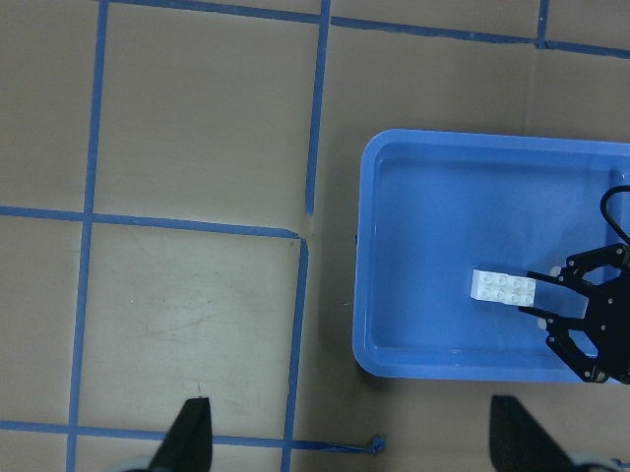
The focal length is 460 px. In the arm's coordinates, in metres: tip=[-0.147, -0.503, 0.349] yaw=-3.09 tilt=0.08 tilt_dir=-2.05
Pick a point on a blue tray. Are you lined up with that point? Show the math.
Blue tray: pixel (454, 204)
Where the gripper would land: (315, 278)
Gap right in the image ≈ 0.158 m
Gap up in the image ≈ 0.083 m
Image right, in the arm's axes = (cos(yaw), sin(yaw)) = (cos(-3.09), sin(-3.09)) = (-0.999, -0.052)
Image up, in the arm's axes = (-sin(yaw), cos(yaw)) = (0.052, -0.999)
Move = gap right × image right + gap up × image up = 0.158 × (-0.999, -0.052) + 0.083 × (0.052, -0.999) = (-0.154, -0.091) m
Goal = tip + move = (-0.147, -0.503) + (-0.154, -0.091) = (-0.301, -0.594) m
Length of the move = √((-0.154)² + (-0.091)²) = 0.179 m
Lined up (within 0.02 m)? 0.179 ≥ 0.02, so no
